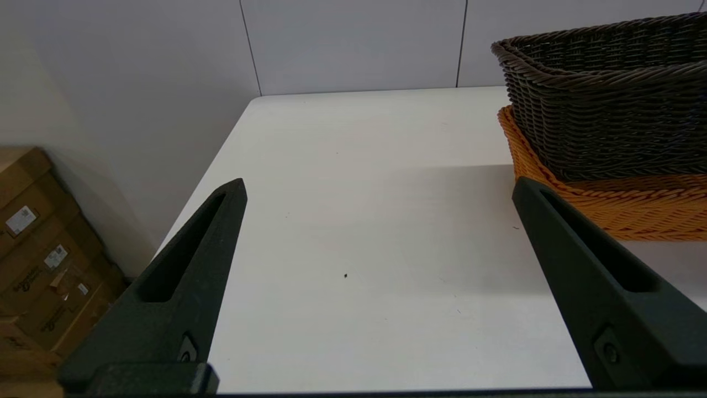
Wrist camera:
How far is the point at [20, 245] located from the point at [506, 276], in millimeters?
1085 mm.
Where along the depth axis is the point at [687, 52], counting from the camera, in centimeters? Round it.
40 cm.
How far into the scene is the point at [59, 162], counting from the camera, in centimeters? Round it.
91 cm.
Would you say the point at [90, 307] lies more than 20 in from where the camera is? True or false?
True.
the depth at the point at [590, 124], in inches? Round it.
12 in.
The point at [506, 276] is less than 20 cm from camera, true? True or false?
False.
